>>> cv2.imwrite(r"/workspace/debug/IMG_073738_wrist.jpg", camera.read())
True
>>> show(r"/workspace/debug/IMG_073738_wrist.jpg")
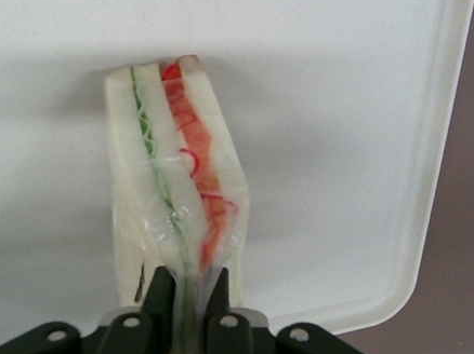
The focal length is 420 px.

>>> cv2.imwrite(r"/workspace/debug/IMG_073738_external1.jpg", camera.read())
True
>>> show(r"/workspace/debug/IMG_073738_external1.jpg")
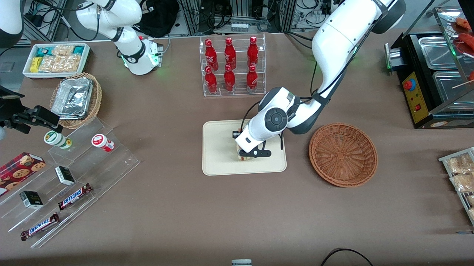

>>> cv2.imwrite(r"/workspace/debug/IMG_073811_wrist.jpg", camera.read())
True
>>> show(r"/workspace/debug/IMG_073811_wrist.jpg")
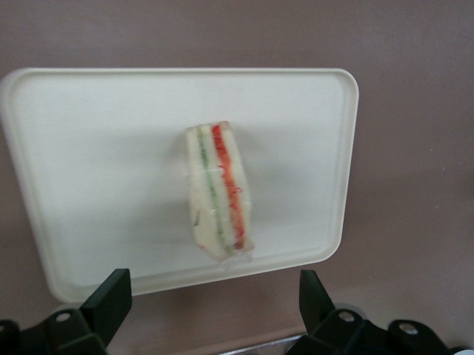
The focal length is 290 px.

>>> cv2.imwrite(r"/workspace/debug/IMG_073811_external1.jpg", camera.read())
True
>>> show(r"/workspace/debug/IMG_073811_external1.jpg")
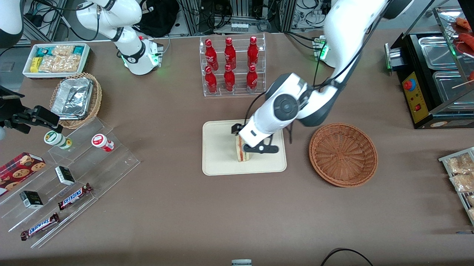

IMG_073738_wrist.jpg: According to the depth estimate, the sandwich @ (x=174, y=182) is 6.6 inches from the camera.
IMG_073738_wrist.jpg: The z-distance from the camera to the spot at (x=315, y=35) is 9.2 inches.
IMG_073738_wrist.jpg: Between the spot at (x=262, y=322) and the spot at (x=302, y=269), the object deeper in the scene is the spot at (x=302, y=269).
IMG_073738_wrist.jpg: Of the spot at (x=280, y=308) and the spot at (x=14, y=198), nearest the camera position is the spot at (x=14, y=198).
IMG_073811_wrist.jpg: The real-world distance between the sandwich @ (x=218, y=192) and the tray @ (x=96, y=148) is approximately 5.5 inches.
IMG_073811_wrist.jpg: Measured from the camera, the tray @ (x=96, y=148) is 11.9 inches away.
